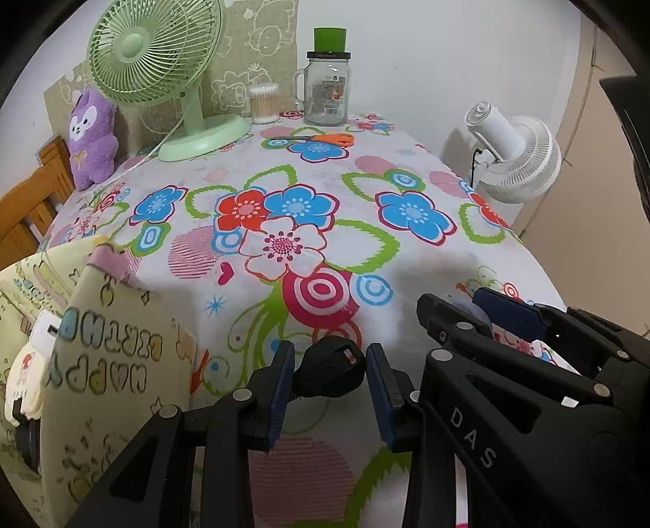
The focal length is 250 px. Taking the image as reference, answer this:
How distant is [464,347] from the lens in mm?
76

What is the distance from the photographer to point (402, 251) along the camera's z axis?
19.8 centimetres

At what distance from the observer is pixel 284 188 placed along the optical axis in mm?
249

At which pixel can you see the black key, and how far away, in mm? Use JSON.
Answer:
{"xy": [327, 372], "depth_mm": 116}

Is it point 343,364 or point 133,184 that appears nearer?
point 343,364

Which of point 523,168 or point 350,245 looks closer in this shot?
point 350,245

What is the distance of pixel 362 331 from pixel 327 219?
0.110 metres

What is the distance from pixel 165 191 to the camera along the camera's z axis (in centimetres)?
25.6

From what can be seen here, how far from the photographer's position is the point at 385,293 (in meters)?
0.173

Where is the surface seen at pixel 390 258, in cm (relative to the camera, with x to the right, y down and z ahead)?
(5.0, -2.0, 19.3)

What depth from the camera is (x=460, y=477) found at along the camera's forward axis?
0.087 meters

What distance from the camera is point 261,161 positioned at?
28.8 cm

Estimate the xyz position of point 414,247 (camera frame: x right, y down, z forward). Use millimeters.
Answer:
(74, -31, 201)

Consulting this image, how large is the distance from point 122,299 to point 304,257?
0.136m

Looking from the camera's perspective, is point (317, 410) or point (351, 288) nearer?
point (317, 410)

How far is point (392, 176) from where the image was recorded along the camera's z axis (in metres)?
0.272

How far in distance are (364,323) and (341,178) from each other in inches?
7.04

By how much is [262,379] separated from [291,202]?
0.188 meters

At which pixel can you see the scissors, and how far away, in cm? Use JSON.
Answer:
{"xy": [321, 139], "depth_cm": 33.4}

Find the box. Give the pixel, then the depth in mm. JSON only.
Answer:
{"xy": [122, 366], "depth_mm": 68}
